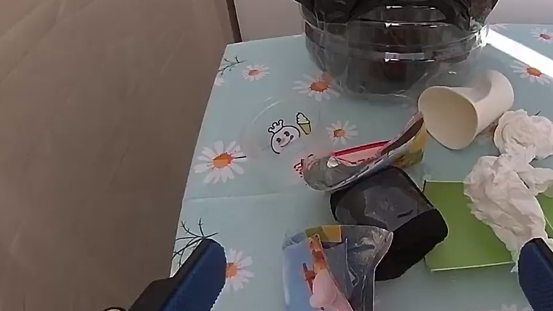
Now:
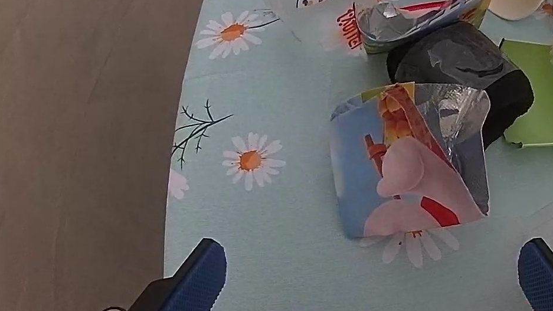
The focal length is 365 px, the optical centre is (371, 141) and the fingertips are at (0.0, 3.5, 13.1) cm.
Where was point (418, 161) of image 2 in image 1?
[332, 288]
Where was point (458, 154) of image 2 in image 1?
[366, 280]
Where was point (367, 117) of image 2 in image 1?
[304, 251]
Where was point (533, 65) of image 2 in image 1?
[452, 201]
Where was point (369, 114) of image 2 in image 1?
[304, 250]
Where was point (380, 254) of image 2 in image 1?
out of view
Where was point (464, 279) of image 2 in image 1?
out of view
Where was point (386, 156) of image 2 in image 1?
[315, 280]
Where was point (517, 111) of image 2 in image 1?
[433, 242]
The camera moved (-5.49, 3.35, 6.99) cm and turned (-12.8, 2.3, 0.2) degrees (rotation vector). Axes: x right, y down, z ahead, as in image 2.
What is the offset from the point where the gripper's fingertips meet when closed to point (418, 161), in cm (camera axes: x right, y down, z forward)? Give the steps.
In image 1: (332, 288)
Lens distortion: small
Corrected for the turn = (332, 288) rotated by (12.8, -2.3, -0.2) degrees = (320, 200)
Shift in x = 320 − 418 = -98 px
Pixels from centre = 320 − 371 = -51 px
Depth = (focal length × move right − pixels from centre × move ahead) ÷ shift = (365 × (-5.49) − (-51) × 6.99) ÷ (-98) = (-2003.85 − (-356.49)) ÷ (-98) = -1647.36 ÷ (-98) = 16.8 cm
Right of the camera = (x − centre x) × depth ÷ focal length = (418 − 371) × 16.8 ÷ 365 = 2.2 cm
Down from the camera = (y − centre y) × depth ÷ focal length = (161 − 141) × 16.8 ÷ 365 = 0.9 cm
From the fingertips = (right, down, depth) − fingertips = (2.2, 0.9, 16.8) − (0.0, 3.5, 13.1) = (2.2, -2.6, 3.7) cm
If I closed now, would that point be between the fingertips? no
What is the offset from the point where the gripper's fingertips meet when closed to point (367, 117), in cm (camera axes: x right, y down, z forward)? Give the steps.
In image 1: (304, 251)
Lens distortion: small
Corrected for the turn = (304, 251) rotated by (12.8, -2.3, -0.2) degrees = (292, 167)
Shift in x = 292 − 367 = -75 px
Pixels from centre = 292 − 371 = -79 px
Depth = (focal length × move right − pixels from centre × move ahead) ÷ shift = (365 × (-5.49) − (-79) × 6.99) ÷ (-75) = (-2003.85 − (-552.21)) ÷ (-75) = -1451.64 ÷ (-75) = 19.4 cm
Right of the camera = (x − centre x) × depth ÷ focal length = (367 − 371) × 19.4 ÷ 365 = -0.2 cm
Down from the camera = (y − centre y) × depth ÷ focal length = (117 − 141) × 19.4 ÷ 365 = -1.3 cm
From the fingertips = (right, down, depth) − fingertips = (-0.2, -1.3, 19.4) − (0.0, 3.5, 13.1) = (-0.2, -4.8, 6.3) cm
If I closed now, would that point be between the fingertips? no
